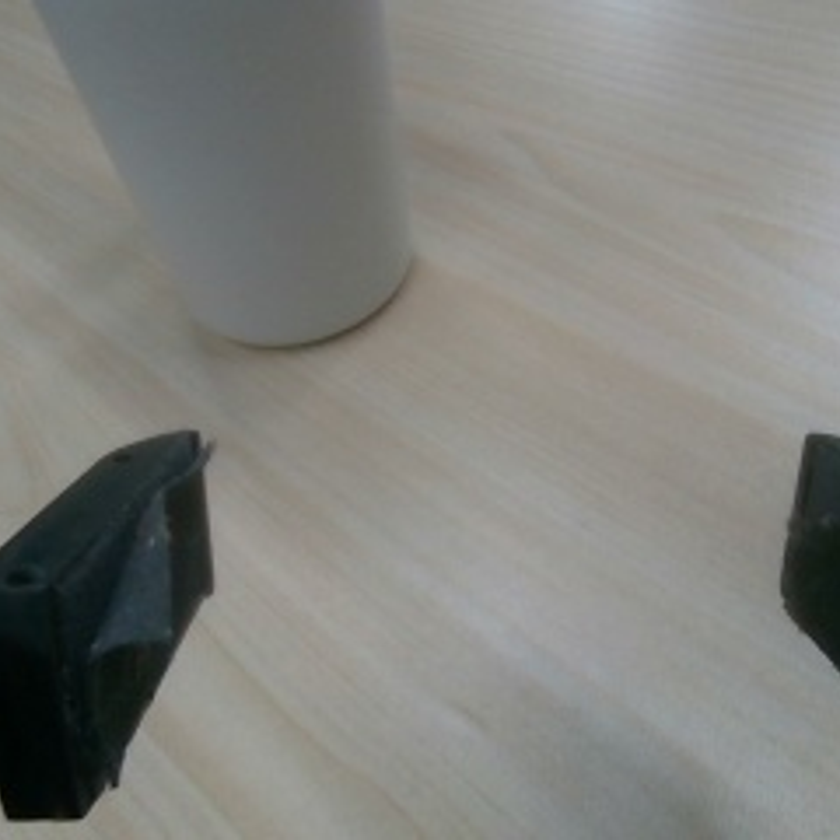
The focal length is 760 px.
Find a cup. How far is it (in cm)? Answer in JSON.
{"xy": [232, 89], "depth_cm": 16.2}
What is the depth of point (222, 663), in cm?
15.8
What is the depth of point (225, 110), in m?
0.165
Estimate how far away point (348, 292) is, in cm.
21.0
